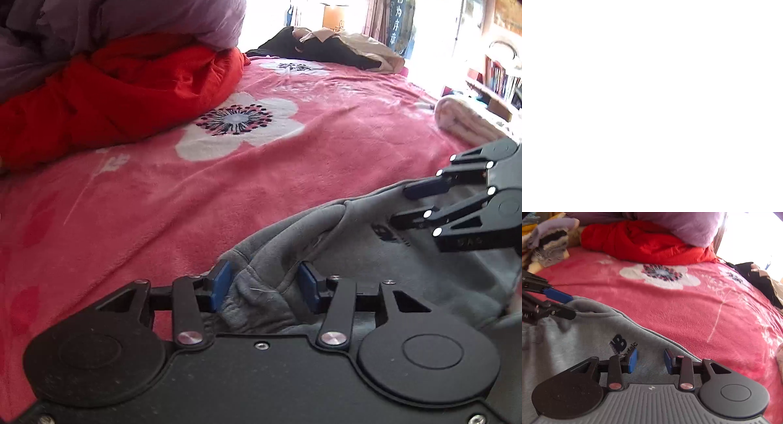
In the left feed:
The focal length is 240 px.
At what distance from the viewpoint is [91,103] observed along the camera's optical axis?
0.787ft

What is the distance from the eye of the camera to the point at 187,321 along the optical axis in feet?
0.22

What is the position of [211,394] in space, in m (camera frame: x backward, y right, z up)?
(-0.041, -0.011, -0.040)

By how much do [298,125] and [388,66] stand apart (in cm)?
84.2

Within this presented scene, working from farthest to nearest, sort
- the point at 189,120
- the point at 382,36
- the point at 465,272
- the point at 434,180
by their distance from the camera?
the point at 382,36
the point at 189,120
the point at 434,180
the point at 465,272

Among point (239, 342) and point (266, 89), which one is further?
point (266, 89)

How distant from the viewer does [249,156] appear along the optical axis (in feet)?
0.82

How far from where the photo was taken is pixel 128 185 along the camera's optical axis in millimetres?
225

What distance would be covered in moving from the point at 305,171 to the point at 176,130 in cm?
18.5

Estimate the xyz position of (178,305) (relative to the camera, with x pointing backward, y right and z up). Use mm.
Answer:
(-76, -29, -33)

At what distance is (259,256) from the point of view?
0.14 meters

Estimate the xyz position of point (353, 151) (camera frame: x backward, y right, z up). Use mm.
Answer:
(-285, 116, 75)

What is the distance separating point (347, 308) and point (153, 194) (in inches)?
7.95

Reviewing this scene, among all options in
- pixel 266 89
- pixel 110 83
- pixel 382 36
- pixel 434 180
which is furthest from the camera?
pixel 382 36

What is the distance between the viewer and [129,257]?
0.17m

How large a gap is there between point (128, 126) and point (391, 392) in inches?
13.48

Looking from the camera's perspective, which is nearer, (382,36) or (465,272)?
(465,272)

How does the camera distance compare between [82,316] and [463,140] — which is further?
[463,140]

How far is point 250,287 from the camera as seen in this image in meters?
0.13

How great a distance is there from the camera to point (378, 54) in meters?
0.79

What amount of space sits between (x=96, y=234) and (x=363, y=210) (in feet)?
0.74

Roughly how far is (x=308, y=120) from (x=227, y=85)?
0.17 meters

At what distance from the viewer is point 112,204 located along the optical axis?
0.20 meters
